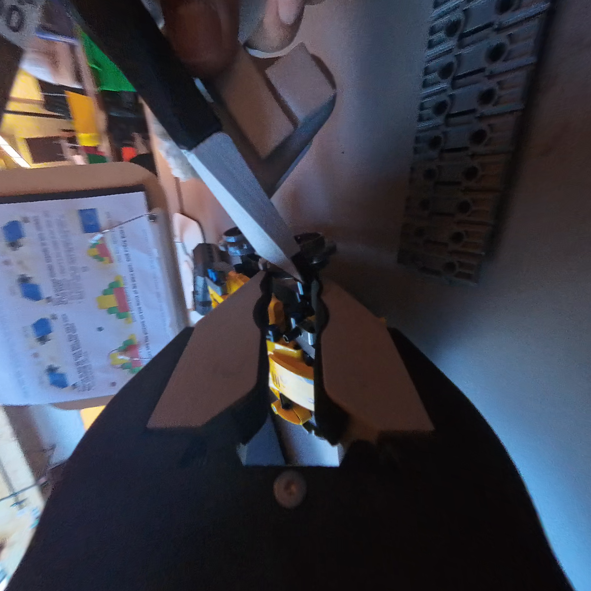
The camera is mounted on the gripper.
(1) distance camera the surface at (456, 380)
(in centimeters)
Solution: 13.2 centimeters
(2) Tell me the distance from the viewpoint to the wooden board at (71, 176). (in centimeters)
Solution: 35.4 centimeters
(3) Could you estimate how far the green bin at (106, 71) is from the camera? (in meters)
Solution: 0.314 meters
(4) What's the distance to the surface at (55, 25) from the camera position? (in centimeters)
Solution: 133.7 centimeters
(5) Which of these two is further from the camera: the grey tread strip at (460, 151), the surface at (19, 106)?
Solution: the surface at (19, 106)
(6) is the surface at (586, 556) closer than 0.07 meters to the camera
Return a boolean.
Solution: false
